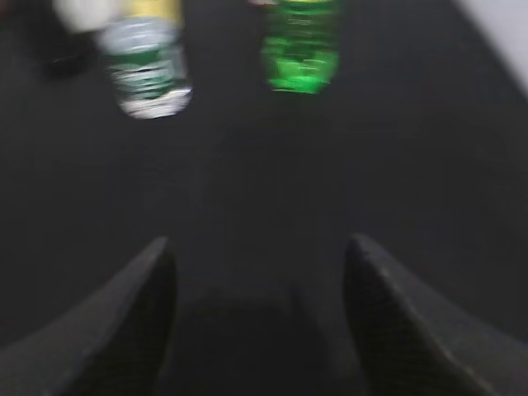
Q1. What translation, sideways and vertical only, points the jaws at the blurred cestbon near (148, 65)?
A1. left: 8.8 centimeters, up: 2.3 centimeters

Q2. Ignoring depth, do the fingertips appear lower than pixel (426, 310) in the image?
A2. no

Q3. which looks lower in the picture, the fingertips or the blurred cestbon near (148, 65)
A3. the fingertips

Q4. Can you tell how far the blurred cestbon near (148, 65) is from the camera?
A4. 33.4 centimeters

